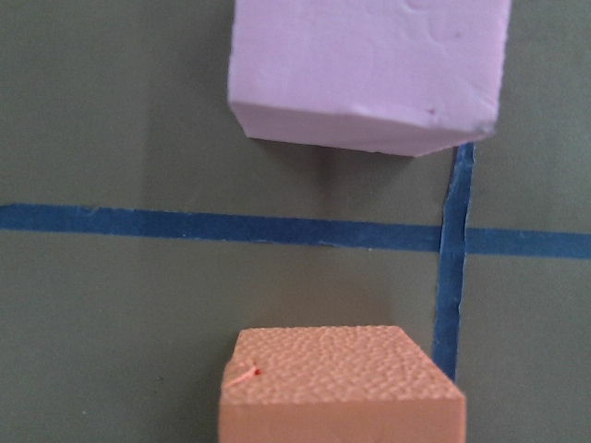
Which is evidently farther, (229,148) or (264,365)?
(229,148)

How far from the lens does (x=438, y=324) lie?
0.524 ft

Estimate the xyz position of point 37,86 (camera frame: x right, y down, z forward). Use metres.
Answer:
(-0.088, -0.047, 0.146)

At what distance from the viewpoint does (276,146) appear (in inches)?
5.99

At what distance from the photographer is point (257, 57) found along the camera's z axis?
94mm

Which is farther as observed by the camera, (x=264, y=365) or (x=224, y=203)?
(x=224, y=203)

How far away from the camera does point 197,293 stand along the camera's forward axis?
6.05 inches

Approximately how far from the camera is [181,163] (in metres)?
0.151

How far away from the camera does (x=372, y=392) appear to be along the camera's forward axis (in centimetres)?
10.1

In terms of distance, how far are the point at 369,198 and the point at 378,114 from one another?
0.062m

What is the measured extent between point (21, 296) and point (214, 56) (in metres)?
0.108

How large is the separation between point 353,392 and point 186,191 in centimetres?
8.9

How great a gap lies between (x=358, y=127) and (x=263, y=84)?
0.092 feet

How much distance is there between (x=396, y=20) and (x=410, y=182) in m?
0.071

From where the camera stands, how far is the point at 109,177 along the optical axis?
0.490 feet

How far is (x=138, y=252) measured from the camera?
151 millimetres

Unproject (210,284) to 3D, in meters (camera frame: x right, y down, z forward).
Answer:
(-0.031, 0.022, 0.154)

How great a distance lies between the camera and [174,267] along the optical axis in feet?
0.500

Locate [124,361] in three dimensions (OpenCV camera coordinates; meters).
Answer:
(-0.061, 0.049, 0.153)

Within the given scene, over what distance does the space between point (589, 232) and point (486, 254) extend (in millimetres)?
41
